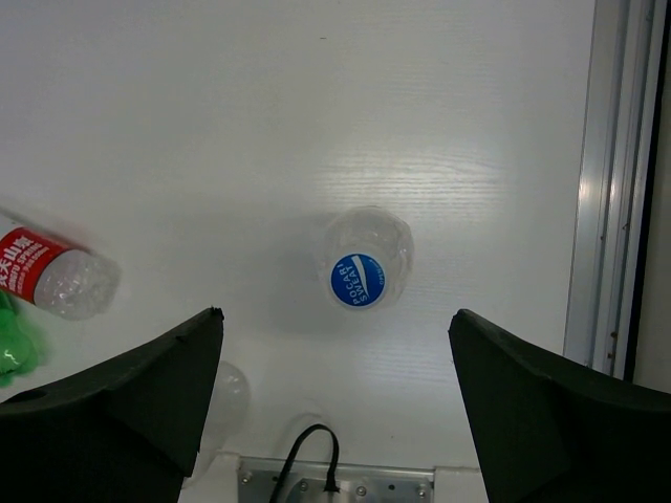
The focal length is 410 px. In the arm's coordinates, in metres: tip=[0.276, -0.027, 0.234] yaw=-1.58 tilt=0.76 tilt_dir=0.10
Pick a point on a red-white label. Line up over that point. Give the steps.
Red-white label: pixel (26, 252)
Going straight down, the gripper lands at: (345, 294)
Offset right in the picture ≈ -0.299 m
Offset up in the picture ≈ 0.004 m
Picture right, in the arm's axes = (cos(yaw), sin(yaw)) = (cos(-1.58), sin(-1.58)) = (-0.009, -1.000)
Picture up, in the arm's axes = (-sin(yaw), cos(yaw)) = (1.000, -0.009)
Move = offset right * picture right + offset up * picture up = -0.299 * (-0.009, -1.000) + 0.004 * (1.000, -0.009) = (0.007, 0.299) m
Target = tip + move = (0.276, -0.027) + (0.007, 0.299) = (0.283, 0.272) m
Length of the move = sqrt(0.007^2 + 0.299^2) = 0.299 m
Lined up before moving (within 0.02 m)? 0.299 >= 0.02, so no
